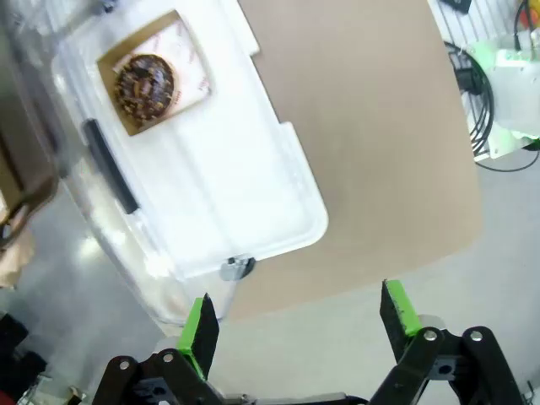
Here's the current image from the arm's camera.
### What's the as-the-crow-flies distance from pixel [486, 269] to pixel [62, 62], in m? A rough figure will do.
It comes to 1.81 m.

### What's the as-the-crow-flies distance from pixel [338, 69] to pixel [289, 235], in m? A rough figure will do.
It comes to 0.25 m.

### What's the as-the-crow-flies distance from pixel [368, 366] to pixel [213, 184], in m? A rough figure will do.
It comes to 1.67 m.

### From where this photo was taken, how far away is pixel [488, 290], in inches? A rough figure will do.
About 53 in.

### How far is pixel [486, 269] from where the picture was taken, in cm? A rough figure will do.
129 cm.

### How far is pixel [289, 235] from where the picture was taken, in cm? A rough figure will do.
Around 46 cm.

